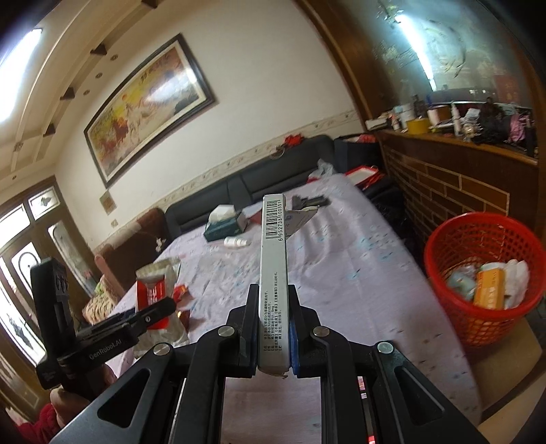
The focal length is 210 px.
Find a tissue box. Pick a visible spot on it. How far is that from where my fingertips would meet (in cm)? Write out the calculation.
Where the fingertips would meet: pixel (270, 294), depth ≈ 12.9 cm
Tissue box: pixel (230, 227), depth ≈ 67.9 cm
Forward = object depth - fingertip depth = 67.9 - 12.9 = 55.0 cm
Right of the fingertips ≈ -12.7 cm
Down from the fingertips ≈ -6.6 cm
Straight-line distance = √(forward² + right² + down²) = √(55.0² + (-12.7)² + (-6.6)²) = 56.8 cm
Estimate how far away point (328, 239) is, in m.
0.432
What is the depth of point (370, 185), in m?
1.091
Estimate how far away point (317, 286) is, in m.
0.330
